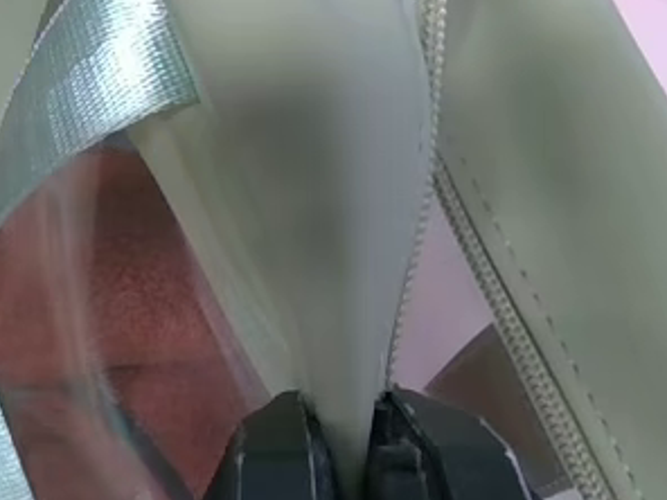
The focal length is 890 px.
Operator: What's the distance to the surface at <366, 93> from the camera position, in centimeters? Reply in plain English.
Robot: The distance between the lens and the surface at <366, 93> is 9.3 centimeters.
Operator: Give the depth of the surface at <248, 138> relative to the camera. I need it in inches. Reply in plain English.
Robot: From where the picture was taken, the surface at <248, 138> is about 3.5 inches away.
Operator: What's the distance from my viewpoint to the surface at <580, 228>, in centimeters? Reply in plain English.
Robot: The camera is separated from the surface at <580, 228> by 11.2 centimeters.
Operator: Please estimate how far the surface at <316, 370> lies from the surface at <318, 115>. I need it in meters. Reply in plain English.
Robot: The vector from the surface at <316, 370> to the surface at <318, 115> has a length of 0.025 meters.
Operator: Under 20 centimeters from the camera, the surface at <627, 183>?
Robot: yep
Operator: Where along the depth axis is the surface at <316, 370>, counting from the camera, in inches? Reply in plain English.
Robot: The camera is separated from the surface at <316, 370> by 3.4 inches.
